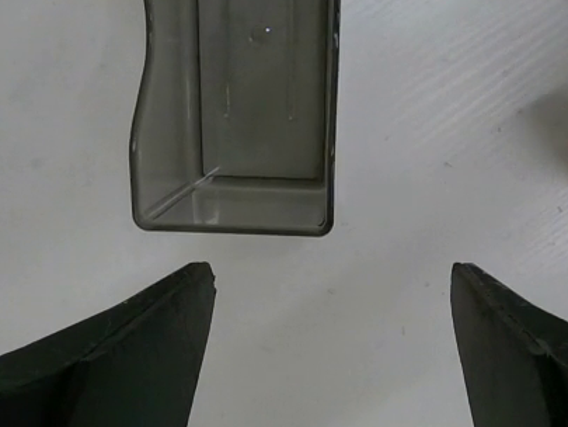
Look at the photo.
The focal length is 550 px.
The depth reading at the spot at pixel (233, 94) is 0.271 m.
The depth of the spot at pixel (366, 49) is 0.259 m.
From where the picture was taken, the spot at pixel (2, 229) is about 0.305 m away.
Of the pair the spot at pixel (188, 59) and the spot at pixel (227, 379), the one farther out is the spot at pixel (227, 379).
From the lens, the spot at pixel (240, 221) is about 0.287 m away.
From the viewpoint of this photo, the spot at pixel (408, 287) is 0.285 m away.
